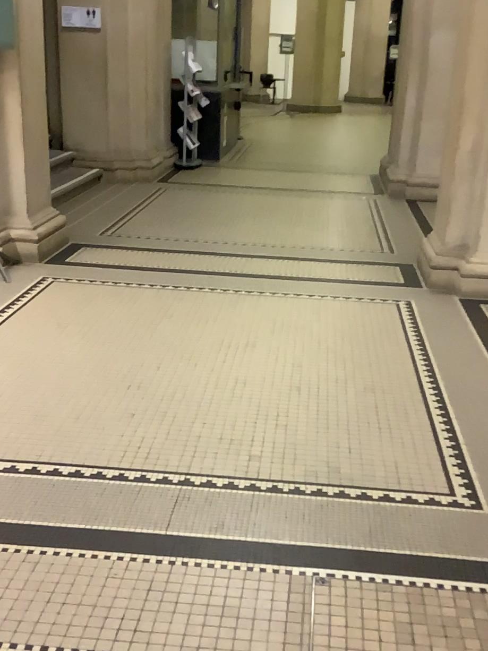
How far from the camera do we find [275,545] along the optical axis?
265cm

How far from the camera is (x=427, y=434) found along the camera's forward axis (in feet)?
11.3

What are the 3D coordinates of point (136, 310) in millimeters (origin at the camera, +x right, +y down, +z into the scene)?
(-617, -83, 4849)

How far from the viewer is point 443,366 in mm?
4183

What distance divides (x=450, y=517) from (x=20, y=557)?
1416mm

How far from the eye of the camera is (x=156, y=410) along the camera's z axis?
11.8 ft

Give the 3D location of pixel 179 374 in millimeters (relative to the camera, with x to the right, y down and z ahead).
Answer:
(-301, 232, 3978)

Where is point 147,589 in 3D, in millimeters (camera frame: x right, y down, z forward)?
(-275, 757, 2409)

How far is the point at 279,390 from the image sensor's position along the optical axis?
3.84 m

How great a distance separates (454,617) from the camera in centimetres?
232

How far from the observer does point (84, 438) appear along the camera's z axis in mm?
3313

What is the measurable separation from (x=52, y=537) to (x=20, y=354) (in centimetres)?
165

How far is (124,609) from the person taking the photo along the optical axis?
7.59 feet

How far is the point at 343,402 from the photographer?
373 centimetres
